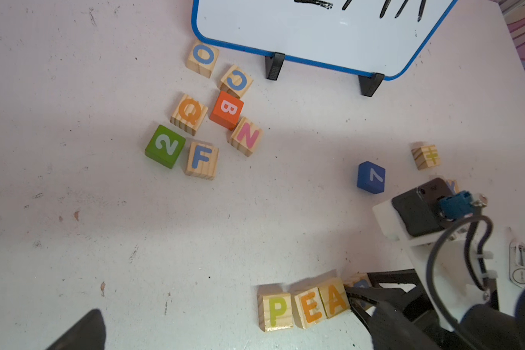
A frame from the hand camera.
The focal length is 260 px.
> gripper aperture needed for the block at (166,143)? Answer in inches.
1.2 in
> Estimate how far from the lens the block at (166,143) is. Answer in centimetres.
25.2 cm
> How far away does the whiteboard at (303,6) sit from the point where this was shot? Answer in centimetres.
28.0 cm
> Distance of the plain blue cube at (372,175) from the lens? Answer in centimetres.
31.9 cm
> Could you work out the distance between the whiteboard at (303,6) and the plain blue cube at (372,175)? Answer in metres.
0.201 m
